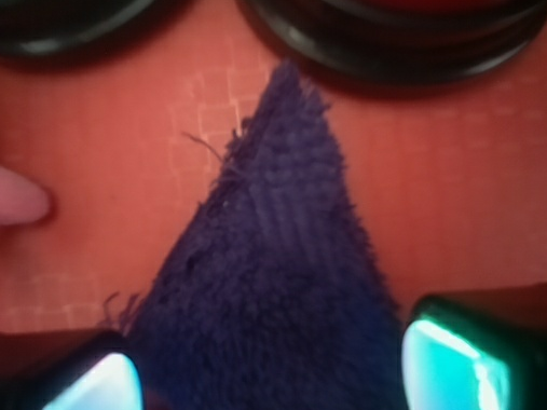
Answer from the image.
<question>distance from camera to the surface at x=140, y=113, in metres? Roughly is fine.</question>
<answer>0.09 metres</answer>
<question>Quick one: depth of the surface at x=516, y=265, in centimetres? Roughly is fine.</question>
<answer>9 centimetres</answer>
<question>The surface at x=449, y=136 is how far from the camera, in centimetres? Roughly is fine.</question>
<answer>9 centimetres</answer>
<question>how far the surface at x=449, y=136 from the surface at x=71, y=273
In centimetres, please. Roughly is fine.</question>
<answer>10 centimetres</answer>
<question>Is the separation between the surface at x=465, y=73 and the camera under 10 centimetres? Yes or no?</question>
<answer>yes</answer>
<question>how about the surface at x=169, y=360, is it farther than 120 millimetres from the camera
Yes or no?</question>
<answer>no</answer>
